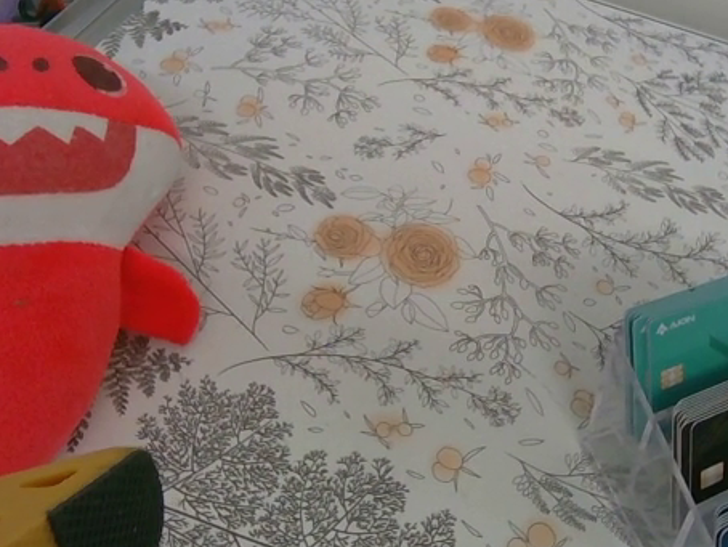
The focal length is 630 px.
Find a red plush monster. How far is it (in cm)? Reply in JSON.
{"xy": [61, 151], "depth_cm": 23.2}
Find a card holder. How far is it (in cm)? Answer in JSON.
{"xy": [627, 445], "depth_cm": 24.9}
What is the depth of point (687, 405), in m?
0.23
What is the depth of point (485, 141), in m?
0.38
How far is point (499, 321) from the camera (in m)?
0.31
